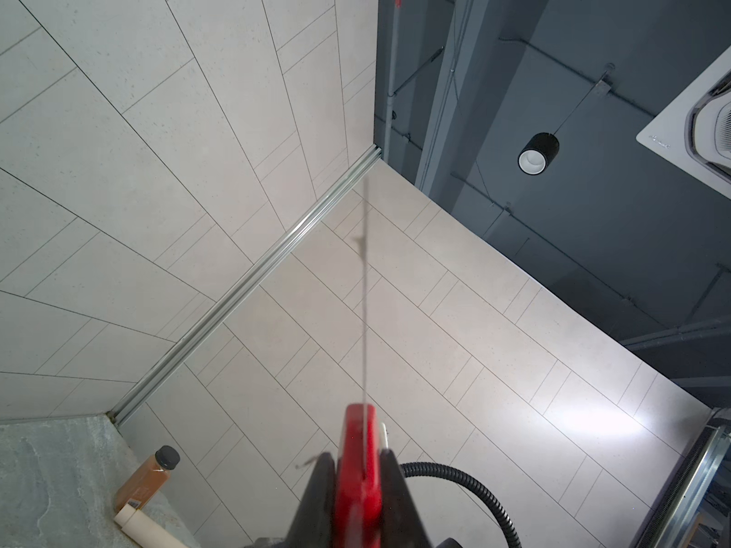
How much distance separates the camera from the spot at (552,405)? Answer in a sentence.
Seen from the camera, the spot at (552,405) lies at a depth of 722 millimetres.
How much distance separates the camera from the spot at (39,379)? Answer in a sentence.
Seen from the camera, the spot at (39,379) lies at a depth of 498 millimetres.
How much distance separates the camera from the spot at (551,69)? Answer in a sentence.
Seen from the camera, the spot at (551,69) lies at a depth of 2120 millimetres.
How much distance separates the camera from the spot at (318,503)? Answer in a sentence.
Seen from the camera, the spot at (318,503) lies at a depth of 68 millimetres.
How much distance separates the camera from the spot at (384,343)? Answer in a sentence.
Seen from the camera, the spot at (384,343) lies at a depth of 768 millimetres.
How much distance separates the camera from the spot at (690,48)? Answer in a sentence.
Seen from the camera, the spot at (690,48) lies at a depth of 1659 millimetres.
